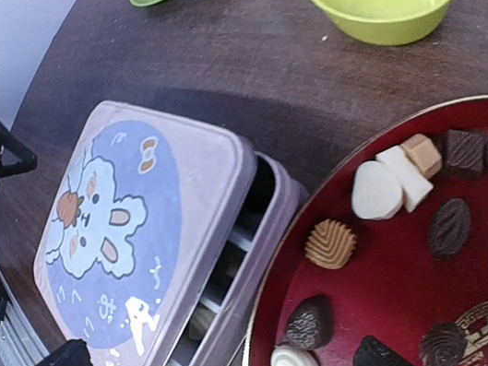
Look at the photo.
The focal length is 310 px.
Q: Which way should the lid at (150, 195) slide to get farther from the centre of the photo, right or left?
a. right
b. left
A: b
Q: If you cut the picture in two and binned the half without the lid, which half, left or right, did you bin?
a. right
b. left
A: a
